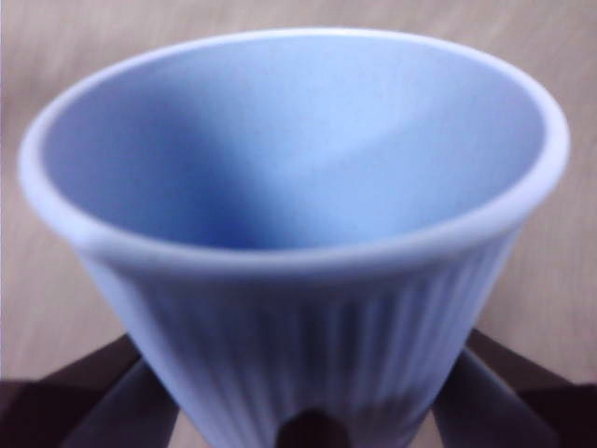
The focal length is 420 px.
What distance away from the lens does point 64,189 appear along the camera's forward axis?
0.065 m

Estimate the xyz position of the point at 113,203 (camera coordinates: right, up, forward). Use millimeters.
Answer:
(-37, 4, 82)

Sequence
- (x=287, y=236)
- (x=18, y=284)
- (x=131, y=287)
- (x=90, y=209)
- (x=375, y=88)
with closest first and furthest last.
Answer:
1. (x=131, y=287)
2. (x=90, y=209)
3. (x=375, y=88)
4. (x=287, y=236)
5. (x=18, y=284)

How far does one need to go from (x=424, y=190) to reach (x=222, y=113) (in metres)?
0.051

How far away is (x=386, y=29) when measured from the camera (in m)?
0.352

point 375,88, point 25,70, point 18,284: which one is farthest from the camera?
point 25,70

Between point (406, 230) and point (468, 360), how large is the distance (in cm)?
3.4

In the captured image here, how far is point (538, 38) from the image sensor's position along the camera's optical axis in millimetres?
355

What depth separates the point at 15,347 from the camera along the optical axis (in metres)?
0.193

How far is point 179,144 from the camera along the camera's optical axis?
9.8cm

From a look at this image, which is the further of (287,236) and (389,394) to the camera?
(287,236)

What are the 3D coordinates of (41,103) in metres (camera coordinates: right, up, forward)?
(-0.174, 0.078, 0.277)

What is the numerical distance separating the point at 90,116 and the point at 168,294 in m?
0.047

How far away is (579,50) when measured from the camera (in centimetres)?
35.0

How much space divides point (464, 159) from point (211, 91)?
0.058 m

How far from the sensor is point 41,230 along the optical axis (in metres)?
0.227

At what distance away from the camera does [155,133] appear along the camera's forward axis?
93 millimetres

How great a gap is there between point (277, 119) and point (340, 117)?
0.052ft

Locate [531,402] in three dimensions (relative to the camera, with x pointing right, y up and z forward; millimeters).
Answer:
(34, -28, 64)

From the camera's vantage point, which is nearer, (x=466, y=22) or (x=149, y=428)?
(x=149, y=428)

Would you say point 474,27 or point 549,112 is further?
point 474,27

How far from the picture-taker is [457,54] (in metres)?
0.083

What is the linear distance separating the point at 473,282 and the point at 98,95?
73 millimetres
